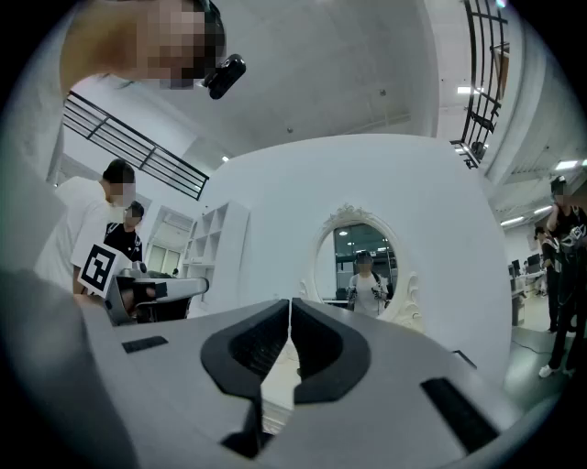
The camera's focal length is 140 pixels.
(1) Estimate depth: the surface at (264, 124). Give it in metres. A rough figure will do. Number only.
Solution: 3.53
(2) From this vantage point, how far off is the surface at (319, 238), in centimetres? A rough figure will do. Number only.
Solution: 84
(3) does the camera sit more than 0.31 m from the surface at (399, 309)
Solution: yes
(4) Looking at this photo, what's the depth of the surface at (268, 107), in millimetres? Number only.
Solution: 3067
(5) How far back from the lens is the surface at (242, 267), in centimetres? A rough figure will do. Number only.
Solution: 120
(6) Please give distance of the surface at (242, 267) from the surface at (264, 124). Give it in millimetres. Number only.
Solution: 4319
